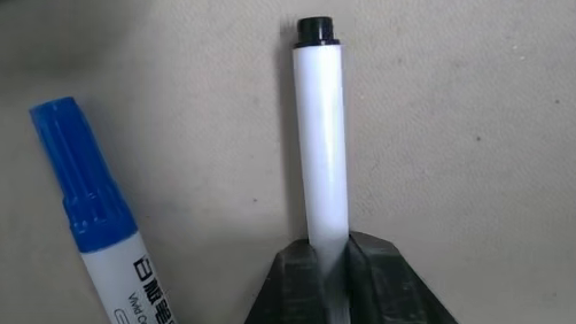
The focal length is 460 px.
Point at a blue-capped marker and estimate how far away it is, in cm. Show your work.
Pixel: (121, 267)
Edges: (95, 285), (152, 261)
Span in pixels = sqrt((152 - 95)^2 + (285 - 261)^2) = 62 px
True span: about 1.3 cm
Distance = focal length * true span / span in pixels = 460 * 1.3 / 62 = 9.6 cm
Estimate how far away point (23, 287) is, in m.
0.111
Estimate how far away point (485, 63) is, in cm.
9.3
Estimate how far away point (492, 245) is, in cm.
10.6
